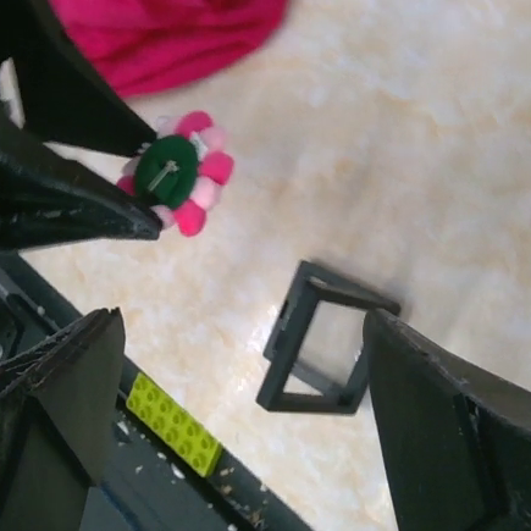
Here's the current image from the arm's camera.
<question>What lateral offset separates the garment at (167,12) from the gripper's fingertips?
A: right 5.6 cm
B: left 5.6 cm</question>
<answer>B</answer>
<question>How far ahead of the fingertips is the garment at (167,12), measured along the gripper's pointing direction?
A: 60.4 cm
B: 29.1 cm</question>
<answer>B</answer>
